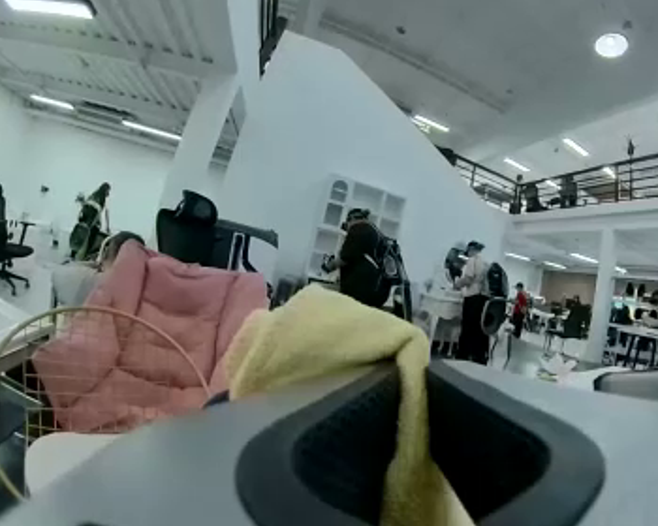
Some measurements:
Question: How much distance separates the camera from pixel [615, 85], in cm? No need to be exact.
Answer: Around 315 centimetres.

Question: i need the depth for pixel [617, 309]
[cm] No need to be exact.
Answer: 340 centimetres or so.

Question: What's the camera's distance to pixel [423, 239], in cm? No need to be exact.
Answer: The depth is 352 centimetres.

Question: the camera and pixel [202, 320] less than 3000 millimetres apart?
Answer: Yes.

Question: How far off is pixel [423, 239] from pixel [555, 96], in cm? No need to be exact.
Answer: 548 centimetres or so.

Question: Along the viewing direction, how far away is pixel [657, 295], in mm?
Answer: Estimated at 2578 millimetres.

